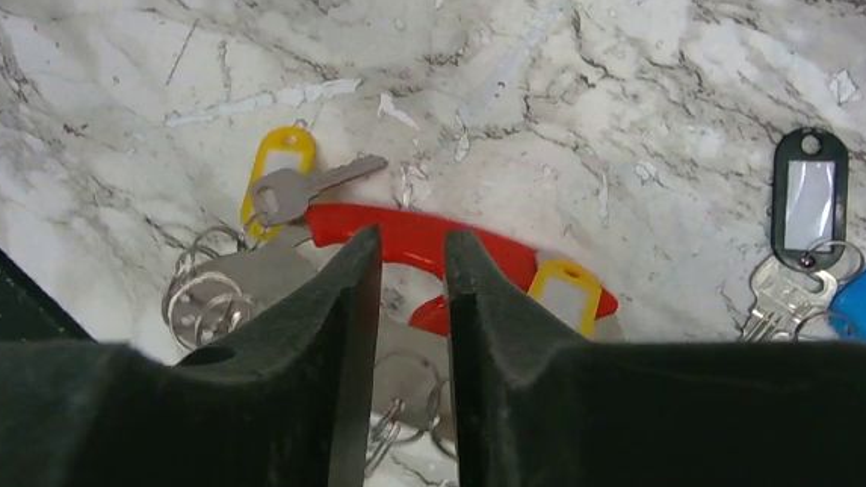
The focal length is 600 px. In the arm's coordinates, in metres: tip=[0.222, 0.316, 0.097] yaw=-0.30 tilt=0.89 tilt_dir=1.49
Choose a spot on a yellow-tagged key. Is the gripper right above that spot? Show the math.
Yellow-tagged key: at (278, 179)
Spot straight below the gripper: (475, 210)
Offset right in the picture ≈ -0.077 m
Offset up in the picture ≈ 0.012 m
Picture right, in the arm's axes = (cos(yaw), sin(yaw)) = (cos(-0.30), sin(-0.30)) = (0.955, -0.296)
Picture up, in the arm's axes = (-sin(yaw), cos(yaw)) = (0.296, 0.955)
Move = offset right * picture right + offset up * picture up = -0.077 * (0.955, -0.296) + 0.012 * (0.296, 0.955) = (-0.070, 0.034) m
Goal = tip + move = (0.222, 0.316) + (-0.070, 0.034) = (0.152, 0.350) m
Length of the move = sqrt((-0.070)^2 + 0.034^2) = 0.078 m
Lined up (within 0.02 m)? 0.078 >= 0.02, so no
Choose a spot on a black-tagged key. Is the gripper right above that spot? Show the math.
Black-tagged key: at (807, 197)
Spot straight below the gripper: (475, 210)
Offset right in the picture ≈ 0.114 m
Offset up in the picture ≈ 0.007 m
Picture right, in the arm's axes = (cos(yaw), sin(yaw)) = (cos(-0.30), sin(-0.30)) = (0.955, -0.296)
Picture up, in the arm's axes = (-sin(yaw), cos(yaw)) = (0.296, 0.955)
Move = offset right * picture right + offset up * picture up = 0.114 * (0.955, -0.296) + 0.007 * (0.296, 0.955) = (0.111, -0.027) m
Goal = tip + move = (0.222, 0.316) + (0.111, -0.027) = (0.333, 0.289) m
Length of the move = sqrt(0.111^2 + (-0.027)^2) = 0.114 m
Lined up (within 0.02 m)? 0.114 >= 0.02, so no
